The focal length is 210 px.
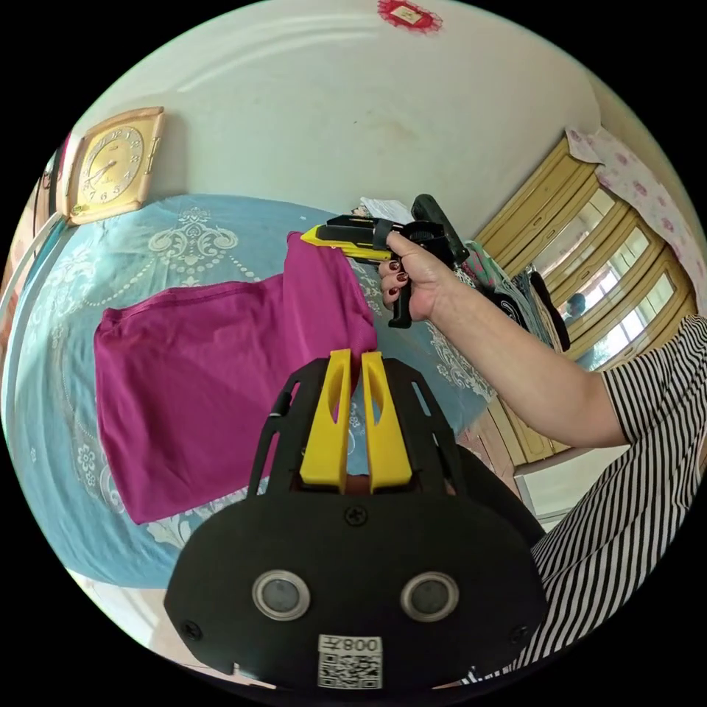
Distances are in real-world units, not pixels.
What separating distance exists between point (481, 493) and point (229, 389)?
546 millimetres

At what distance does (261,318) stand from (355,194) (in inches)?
36.91

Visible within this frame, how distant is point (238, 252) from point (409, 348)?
583mm

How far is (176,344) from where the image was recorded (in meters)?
0.29

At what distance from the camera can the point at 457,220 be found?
1.35 metres

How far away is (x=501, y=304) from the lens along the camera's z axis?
0.91 m

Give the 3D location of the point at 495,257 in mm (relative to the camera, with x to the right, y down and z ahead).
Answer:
(1244, -917, 1484)

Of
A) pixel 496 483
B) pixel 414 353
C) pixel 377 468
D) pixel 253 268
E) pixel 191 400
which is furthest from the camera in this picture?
pixel 414 353

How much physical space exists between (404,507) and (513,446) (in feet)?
8.21

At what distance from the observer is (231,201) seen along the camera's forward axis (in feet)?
1.95

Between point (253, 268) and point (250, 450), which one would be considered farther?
point (253, 268)

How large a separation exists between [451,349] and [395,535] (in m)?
0.77

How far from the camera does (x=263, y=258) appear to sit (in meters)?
0.52

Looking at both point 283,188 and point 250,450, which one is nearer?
point 250,450

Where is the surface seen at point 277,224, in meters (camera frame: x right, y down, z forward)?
(-0.298, -0.499, 0.640)

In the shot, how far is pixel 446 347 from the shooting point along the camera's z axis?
0.73 m

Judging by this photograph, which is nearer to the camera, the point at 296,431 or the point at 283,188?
the point at 296,431

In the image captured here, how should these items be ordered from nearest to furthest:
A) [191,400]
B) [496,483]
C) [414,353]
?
[191,400], [496,483], [414,353]

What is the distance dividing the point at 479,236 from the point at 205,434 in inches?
90.57

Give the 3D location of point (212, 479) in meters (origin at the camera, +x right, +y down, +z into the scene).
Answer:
(-0.214, 0.177, 0.229)

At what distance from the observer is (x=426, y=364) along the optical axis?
613 mm

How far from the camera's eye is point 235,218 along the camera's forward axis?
55.4 cm

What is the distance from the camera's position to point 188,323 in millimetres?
324
